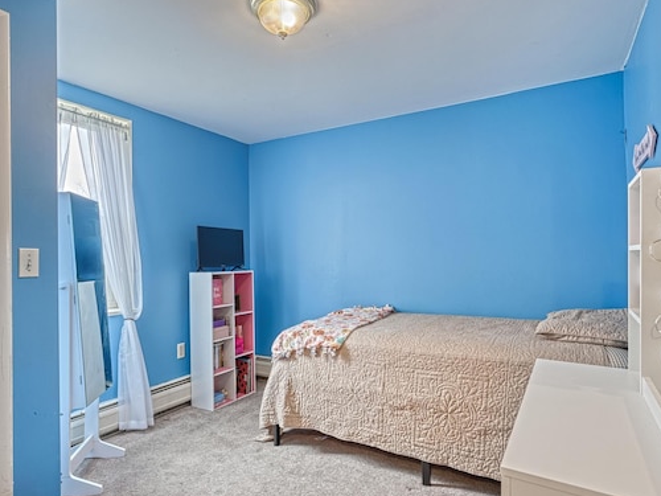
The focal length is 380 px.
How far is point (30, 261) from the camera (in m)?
1.528
